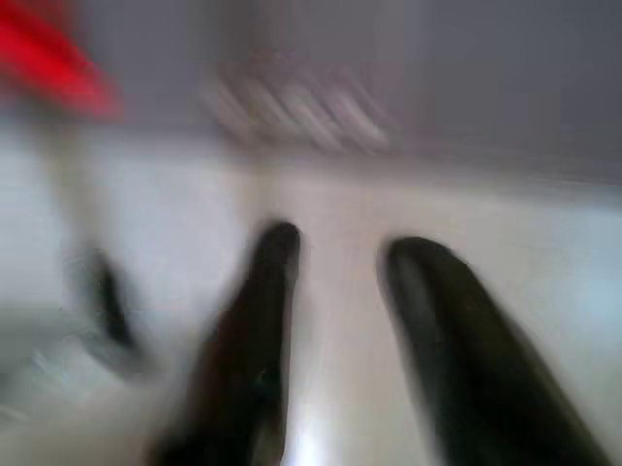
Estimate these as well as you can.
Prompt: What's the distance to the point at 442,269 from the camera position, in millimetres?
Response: 76 mm

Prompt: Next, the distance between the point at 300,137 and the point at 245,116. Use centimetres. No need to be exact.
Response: 10 cm

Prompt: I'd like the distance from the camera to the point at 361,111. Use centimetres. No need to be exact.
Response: 62 cm

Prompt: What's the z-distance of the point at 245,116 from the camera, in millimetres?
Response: 636 mm

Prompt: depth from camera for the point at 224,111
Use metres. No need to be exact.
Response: 0.64 m

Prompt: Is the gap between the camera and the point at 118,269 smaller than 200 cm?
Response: yes

